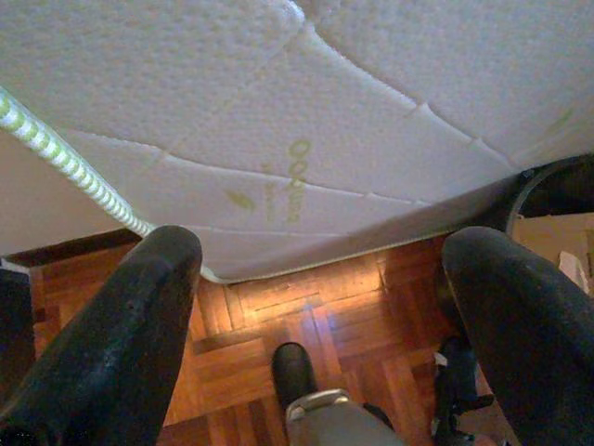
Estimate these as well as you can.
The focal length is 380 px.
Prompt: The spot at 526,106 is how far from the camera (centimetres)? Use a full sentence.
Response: The spot at 526,106 appears at a camera distance of 26.3 centimeters.

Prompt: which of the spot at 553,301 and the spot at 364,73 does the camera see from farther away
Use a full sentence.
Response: Of the spot at 553,301 and the spot at 364,73, the one sitting further away is the spot at 364,73.

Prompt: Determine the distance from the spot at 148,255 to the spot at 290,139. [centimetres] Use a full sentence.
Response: From the spot at 148,255 to the spot at 290,139 it is 16.0 centimeters.

